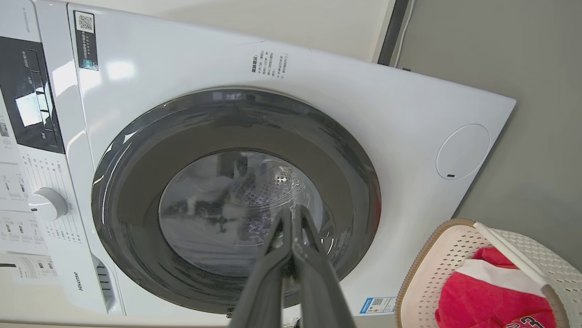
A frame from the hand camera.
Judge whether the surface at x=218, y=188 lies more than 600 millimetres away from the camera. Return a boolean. false
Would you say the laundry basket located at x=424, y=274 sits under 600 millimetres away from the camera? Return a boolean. true
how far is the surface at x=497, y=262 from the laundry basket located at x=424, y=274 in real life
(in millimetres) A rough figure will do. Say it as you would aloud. one hundred twenty-seven millimetres
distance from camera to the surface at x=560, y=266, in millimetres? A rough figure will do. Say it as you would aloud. two hundred ninety-eight millimetres
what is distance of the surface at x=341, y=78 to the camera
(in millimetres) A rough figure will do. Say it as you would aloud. four hundred millimetres
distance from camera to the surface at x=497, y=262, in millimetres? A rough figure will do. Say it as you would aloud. four hundred nine millimetres
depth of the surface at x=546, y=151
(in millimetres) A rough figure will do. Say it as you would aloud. four hundred sixteen millimetres
